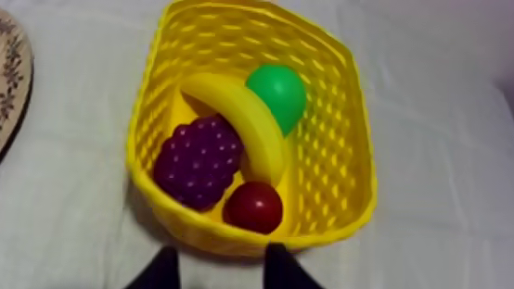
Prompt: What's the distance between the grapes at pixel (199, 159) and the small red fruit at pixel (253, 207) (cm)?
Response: about 5.8 cm

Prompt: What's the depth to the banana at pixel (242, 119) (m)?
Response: about 0.307 m

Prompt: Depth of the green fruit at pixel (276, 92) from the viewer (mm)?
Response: about 324 mm

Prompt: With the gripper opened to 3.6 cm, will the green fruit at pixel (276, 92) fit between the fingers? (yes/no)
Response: no

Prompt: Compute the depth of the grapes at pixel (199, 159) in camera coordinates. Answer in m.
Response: about 0.288 m

